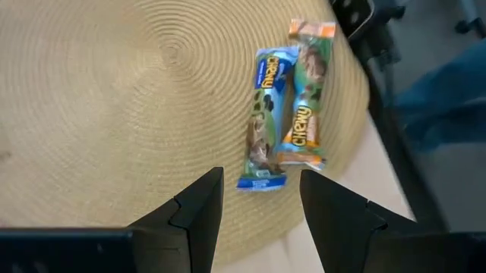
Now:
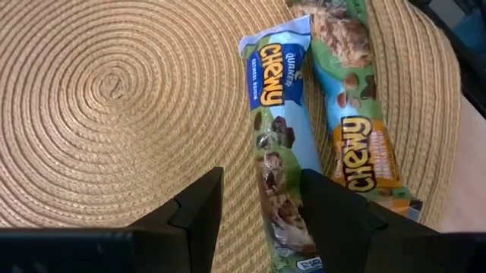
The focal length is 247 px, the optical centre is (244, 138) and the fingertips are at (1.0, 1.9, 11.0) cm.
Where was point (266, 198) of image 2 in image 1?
[251, 134]
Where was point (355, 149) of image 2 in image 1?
[300, 122]
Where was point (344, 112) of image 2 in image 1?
[301, 103]
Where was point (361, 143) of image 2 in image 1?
[305, 120]
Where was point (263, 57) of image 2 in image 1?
[268, 62]
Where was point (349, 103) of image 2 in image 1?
[305, 99]
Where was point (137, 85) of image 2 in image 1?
[186, 58]
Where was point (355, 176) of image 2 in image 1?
[297, 136]
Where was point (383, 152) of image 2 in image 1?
[314, 128]
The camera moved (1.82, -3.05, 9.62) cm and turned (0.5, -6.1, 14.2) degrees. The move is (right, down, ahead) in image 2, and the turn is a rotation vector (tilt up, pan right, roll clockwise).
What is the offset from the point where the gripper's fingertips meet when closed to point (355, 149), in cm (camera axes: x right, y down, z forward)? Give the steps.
Same point in image 1: (300, 122)
Lens distortion: small
Corrected for the turn = (300, 122) rotated by (-0.5, 6.1, -14.2) degrees = (322, 107)
Shift in y = 107 - 149 = -42 px
Pixels from centre = 107 - 138 = -31 px
Depth = (focal length * move down - pixels from centre * move ahead) / shift = (247 * (-3.05) - (-31) * 9.62) / (-42) = (-753.35 - (-298.22)) / (-42) = -455.13 / (-42) = 10.8 cm
Right of the camera = (x - centre x) * depth / focal length = (355 - 244) * 10.8 / 247 = 4.9 cm
Down from the camera = (y - centre y) * depth / focal length = (149 - 138) * 10.8 / 247 = 0.5 cm
Offset = (right, down, depth) - fingertips = (4.9, 0.5, 10.8) - (1.0, 1.9, 11.0) = (3.9, -1.4, -0.2) cm
Is that point where the fingertips would close? maybe
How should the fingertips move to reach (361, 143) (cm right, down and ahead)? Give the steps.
Same point in image 1: (305, 120)
Lens distortion: small
Corrected for the turn = (305, 120) rotated by (-0.5, 6.1, -14.2) degrees = (327, 103)
Shift in y = 103 - 143 = -40 px
Pixels from centre = 103 - 138 = -35 px
Depth = (focal length * move down - pixels from centre * move ahead) / shift = (247 * (-3.05) - (-35) * 9.62) / (-40) = (-753.35 - (-336.7)) / (-40) = -416.65 / (-40) = 10.4 cm
Right of the camera = (x - centre x) * depth / focal length = (361 - 244) * 10.4 / 247 = 4.9 cm
Down from the camera = (y - centre y) * depth / focal length = (143 - 138) * 10.4 / 247 = 0.2 cm
Offset = (right, down, depth) - fingertips = (4.9, 0.2, 10.4) - (1.0, 1.9, 11.0) = (3.9, -1.7, -0.6) cm
Is that point where the fingertips would close? maybe
